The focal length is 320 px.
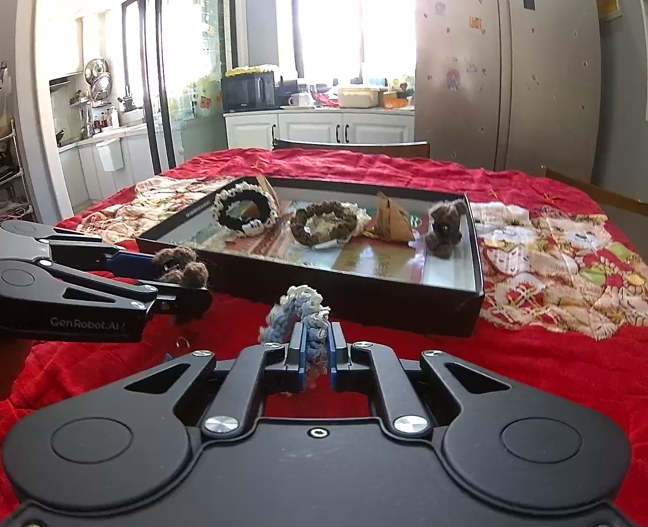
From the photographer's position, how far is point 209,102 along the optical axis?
2.076 meters

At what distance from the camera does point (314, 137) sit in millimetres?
1942

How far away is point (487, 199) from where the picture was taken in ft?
1.483

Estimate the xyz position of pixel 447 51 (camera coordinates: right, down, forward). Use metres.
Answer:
(0.549, -0.925, 1.116)

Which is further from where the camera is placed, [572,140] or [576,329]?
[572,140]

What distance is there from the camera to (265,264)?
245 mm

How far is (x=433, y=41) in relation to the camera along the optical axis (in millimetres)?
1117

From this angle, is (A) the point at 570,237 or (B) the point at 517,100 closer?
(A) the point at 570,237

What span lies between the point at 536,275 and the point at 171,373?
0.325m

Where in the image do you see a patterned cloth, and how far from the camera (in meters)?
[557,265], 0.291 meters

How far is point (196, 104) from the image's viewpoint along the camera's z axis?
6.487 ft

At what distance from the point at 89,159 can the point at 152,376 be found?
3868mm

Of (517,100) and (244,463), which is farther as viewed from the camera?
(517,100)

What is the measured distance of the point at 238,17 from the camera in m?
1.960

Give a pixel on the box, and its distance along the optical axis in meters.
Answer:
(363, 296), 0.228 meters

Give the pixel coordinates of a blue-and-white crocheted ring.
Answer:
[306,318]

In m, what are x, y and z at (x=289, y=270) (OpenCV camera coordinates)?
(-0.026, 0.005, 0.239)

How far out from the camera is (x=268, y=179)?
45.3cm

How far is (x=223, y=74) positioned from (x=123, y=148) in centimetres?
119.1

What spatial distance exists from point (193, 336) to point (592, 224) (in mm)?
549
